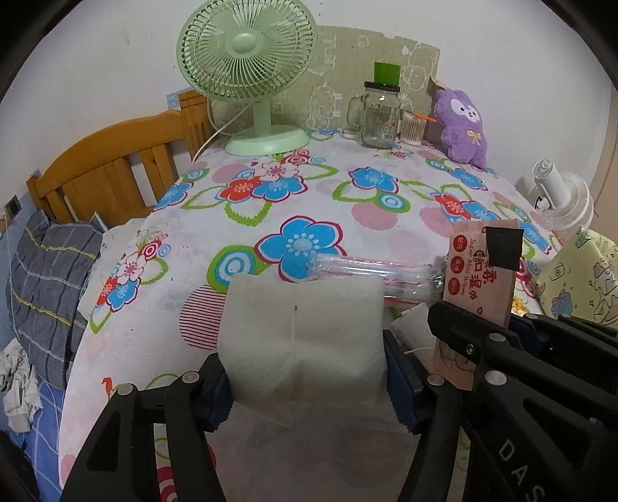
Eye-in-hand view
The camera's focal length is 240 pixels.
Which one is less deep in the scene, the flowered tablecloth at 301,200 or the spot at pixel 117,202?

The flowered tablecloth at 301,200.

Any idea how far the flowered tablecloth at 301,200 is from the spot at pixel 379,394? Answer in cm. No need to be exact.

23cm.

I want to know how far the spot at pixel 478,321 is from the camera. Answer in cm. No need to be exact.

8cm.

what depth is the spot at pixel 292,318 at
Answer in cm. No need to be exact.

10cm.

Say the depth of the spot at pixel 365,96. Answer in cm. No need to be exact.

36cm.

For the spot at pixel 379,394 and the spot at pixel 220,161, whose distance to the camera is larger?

The spot at pixel 220,161.

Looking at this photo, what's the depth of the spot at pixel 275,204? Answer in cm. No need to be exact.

27cm.

